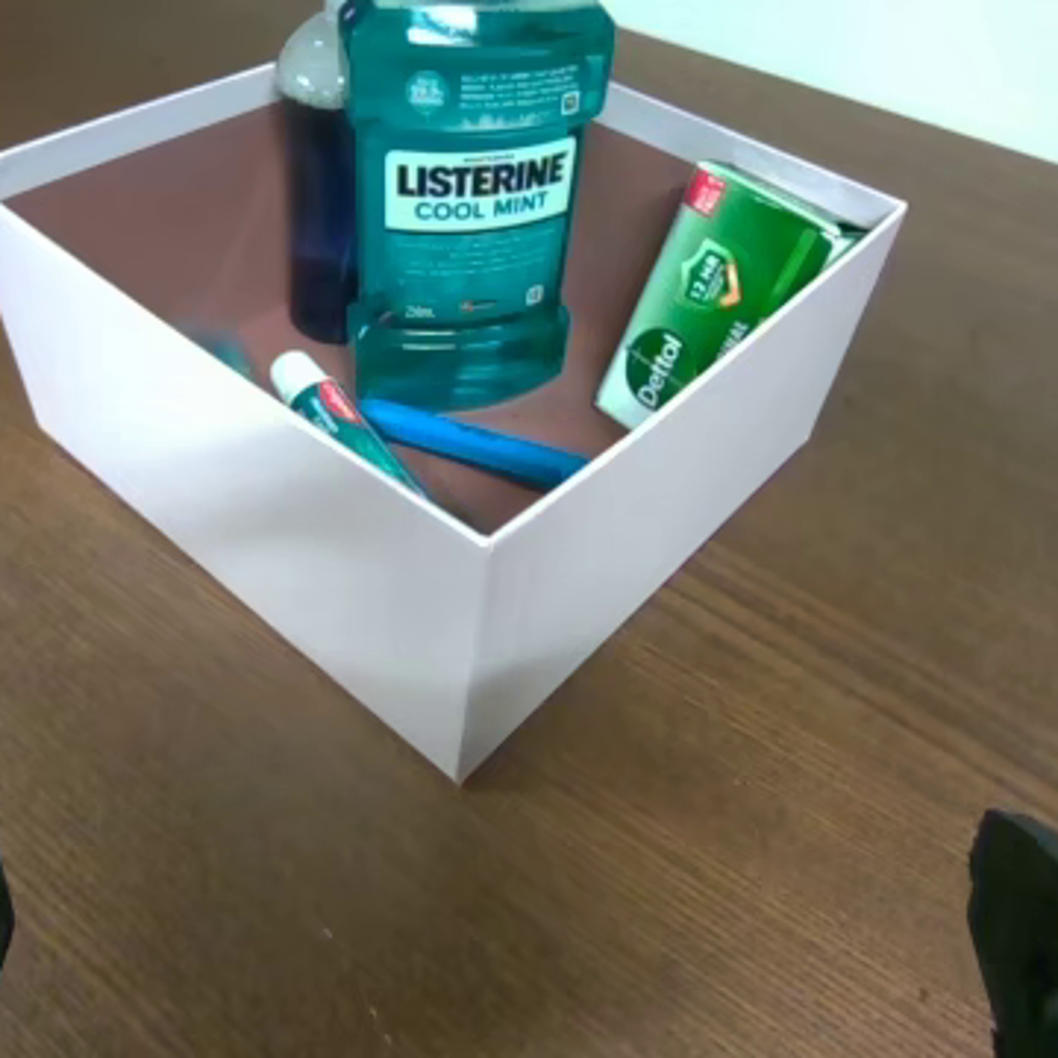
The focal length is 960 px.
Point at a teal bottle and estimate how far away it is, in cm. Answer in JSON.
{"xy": [477, 74], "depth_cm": 25.4}
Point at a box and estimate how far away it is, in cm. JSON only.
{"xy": [445, 606], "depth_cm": 19.6}
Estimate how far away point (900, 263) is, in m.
0.44
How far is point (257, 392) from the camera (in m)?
0.20
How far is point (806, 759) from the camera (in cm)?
25.7
